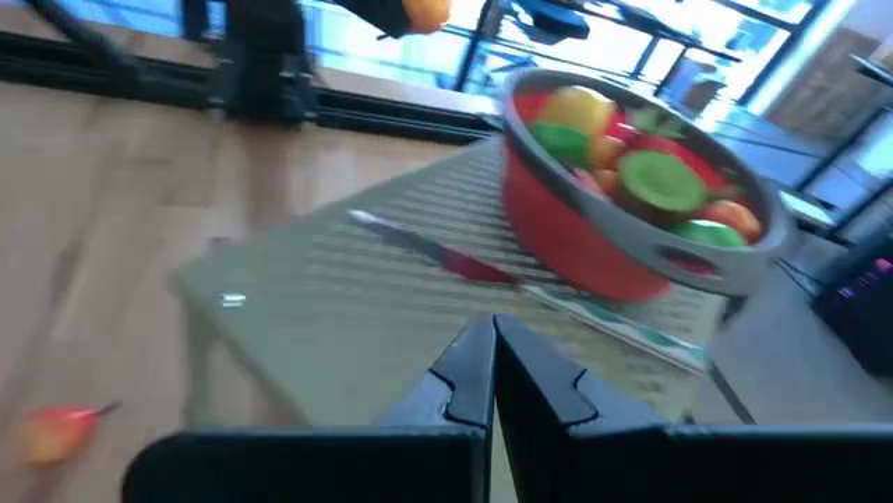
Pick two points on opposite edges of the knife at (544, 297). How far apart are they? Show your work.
True size ~ 22.8 cm
Endpoints: (355, 220), (706, 363)
Apparent size = sqrt((706 - 355)**2 + (363 - 220)**2) = 379 px
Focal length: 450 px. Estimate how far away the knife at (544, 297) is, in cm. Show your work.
Distance = focal length * true size / apparent size = 450 * 22.8 / 379 = 27.1 cm
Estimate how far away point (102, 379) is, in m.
0.304
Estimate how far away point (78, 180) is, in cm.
41.5
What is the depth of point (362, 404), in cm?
19.2
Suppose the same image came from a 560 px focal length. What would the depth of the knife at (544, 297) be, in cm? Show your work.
Distance = focal length * true size / apparent size = 560 * 22.8 / 379 = 33.7 cm
